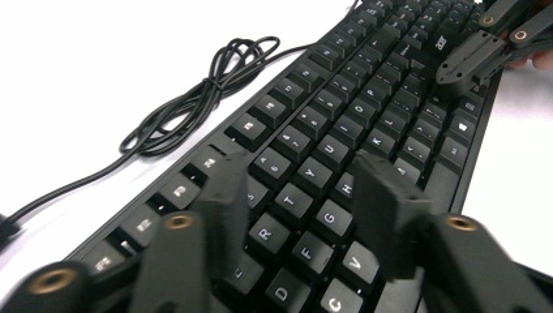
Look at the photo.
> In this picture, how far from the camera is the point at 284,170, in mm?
around 137 mm
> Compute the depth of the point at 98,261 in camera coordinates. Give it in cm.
around 10.1 cm
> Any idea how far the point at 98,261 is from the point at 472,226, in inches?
around 4.6 in
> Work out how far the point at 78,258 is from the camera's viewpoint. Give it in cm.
around 10.3 cm
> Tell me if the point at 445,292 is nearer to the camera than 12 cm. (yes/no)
yes
